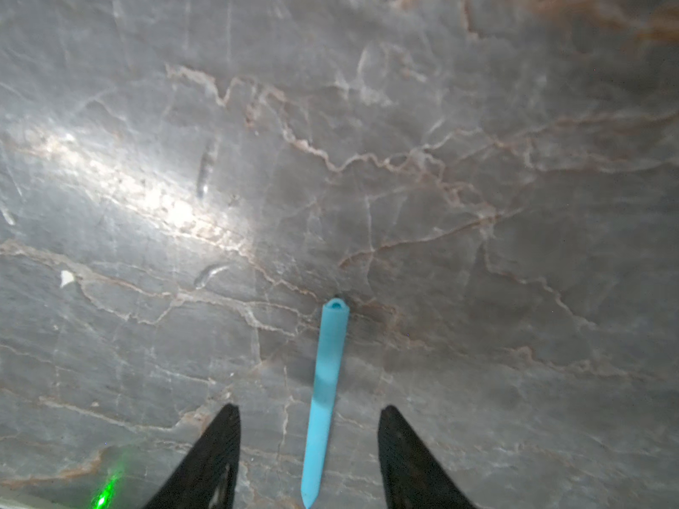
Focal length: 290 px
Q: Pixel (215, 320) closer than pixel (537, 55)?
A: no
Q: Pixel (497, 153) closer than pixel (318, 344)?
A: yes
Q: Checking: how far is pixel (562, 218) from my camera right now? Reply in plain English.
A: From the viewpoint of this photo, pixel (562, 218) is 89 mm away.
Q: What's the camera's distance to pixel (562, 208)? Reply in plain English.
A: Pixel (562, 208) appears at a camera distance of 87 mm.
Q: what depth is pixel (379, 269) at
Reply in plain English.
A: The camera's distance to pixel (379, 269) comes out to 93 mm.
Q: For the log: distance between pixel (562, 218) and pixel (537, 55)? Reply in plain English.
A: Pixel (562, 218) and pixel (537, 55) sit about 42 mm from each other.
